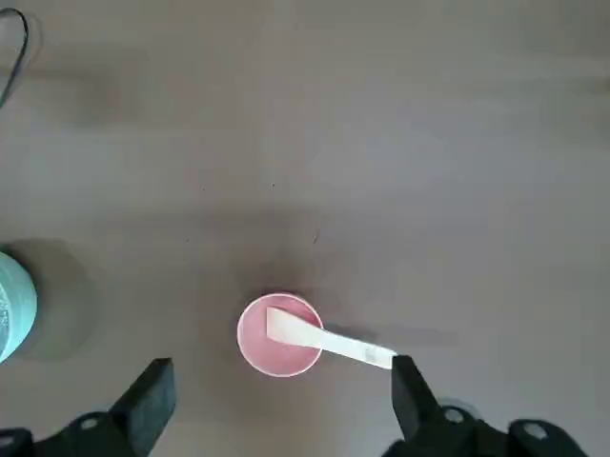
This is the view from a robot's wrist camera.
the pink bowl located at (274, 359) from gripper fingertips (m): 0.398
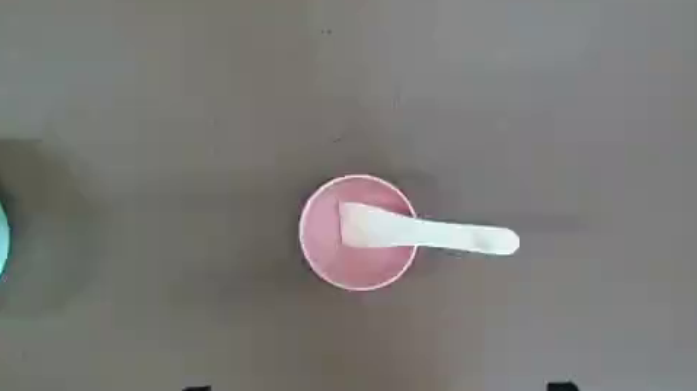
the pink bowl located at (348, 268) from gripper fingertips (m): 0.444
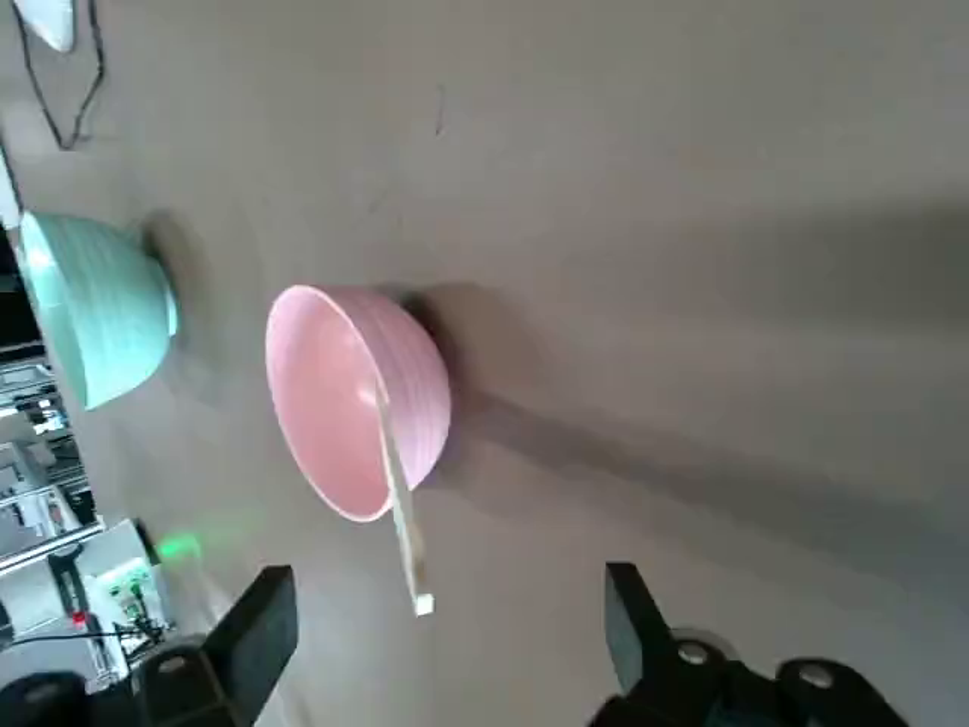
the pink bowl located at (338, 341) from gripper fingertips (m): 0.198
